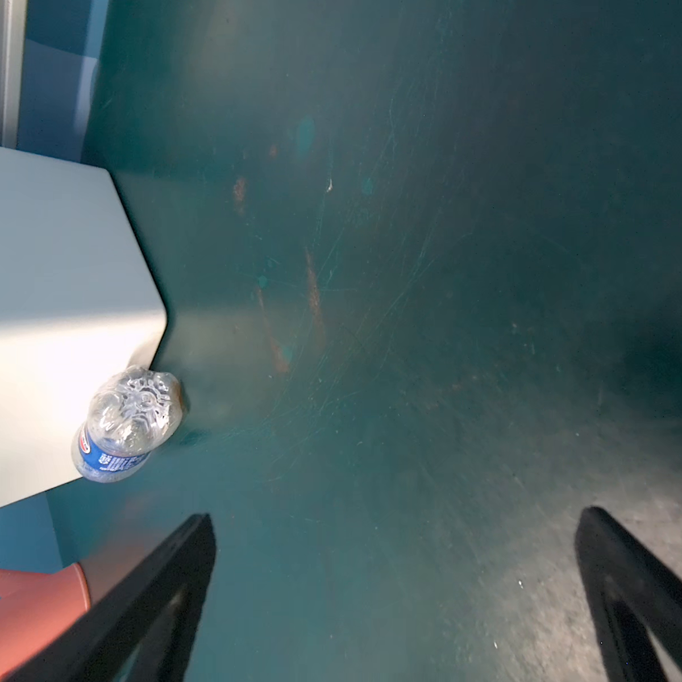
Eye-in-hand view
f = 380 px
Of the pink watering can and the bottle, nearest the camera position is the bottle.
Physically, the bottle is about 4.5 inches in length.
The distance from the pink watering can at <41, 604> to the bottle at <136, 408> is 19.8 inches.
